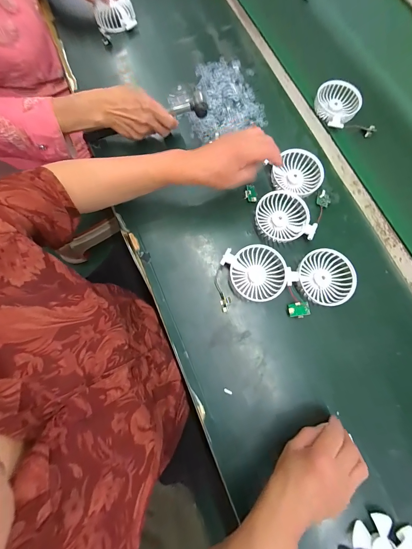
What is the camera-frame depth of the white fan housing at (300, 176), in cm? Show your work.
Edges: (270, 173), (324, 173)
Actual size across the view ~ 9.8 cm
Size in the image = 324 - 270 = 54 px
Focal length ~ 250 px
Depth = focal length * actual size / size in the image = 250 * 9.8 / 54 = 45.4 cm
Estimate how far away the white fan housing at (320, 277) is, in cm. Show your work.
Edges: (291, 277), (357, 277)
Actual size across the view ~ 10.9 cm
Size in the image = 357 - 291 = 66 px
Depth = focal length * actual size / size in the image = 250 * 10.9 / 66 = 41.3 cm
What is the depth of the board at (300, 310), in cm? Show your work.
Edges: (287, 309), (310, 310)
Actual size across the view ~ 3.7 cm
Size in the image = sqrt((310 - 287)**2 + (310 - 309)**2) = 23 px
Depth = focal length * actual size / size in the image = 250 * 3.7 / 23 = 40.2 cm
